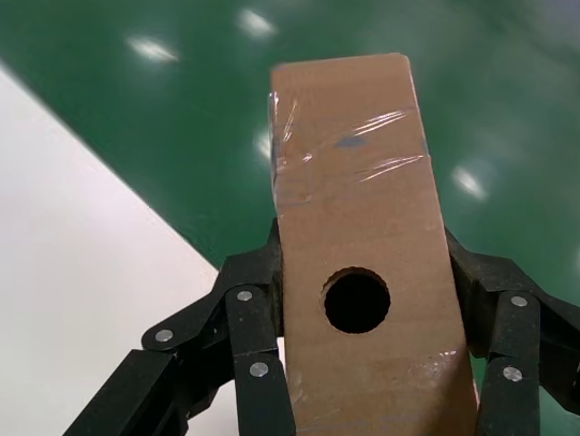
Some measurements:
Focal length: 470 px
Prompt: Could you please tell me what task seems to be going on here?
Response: A gripper appears to be holding a cardboard box, perhaps to pick it up or move it.

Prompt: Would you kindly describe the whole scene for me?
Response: A black jointed gripper has its fingers on either side of a brown cardboard box, which has a round hole and some shiny clear tape on it. Behind it are a glossy green surface with bright reflections and a plain white surface on the left.

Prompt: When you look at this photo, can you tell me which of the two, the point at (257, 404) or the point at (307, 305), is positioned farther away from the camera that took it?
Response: The point at (307, 305)

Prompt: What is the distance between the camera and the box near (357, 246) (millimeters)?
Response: 137 mm

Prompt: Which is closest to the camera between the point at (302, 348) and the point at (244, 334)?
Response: The point at (244, 334)

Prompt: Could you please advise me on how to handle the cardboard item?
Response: Please hold it evenly by its two opposite sides, with just enough pressure to keep it steady without crushing the cardboard.

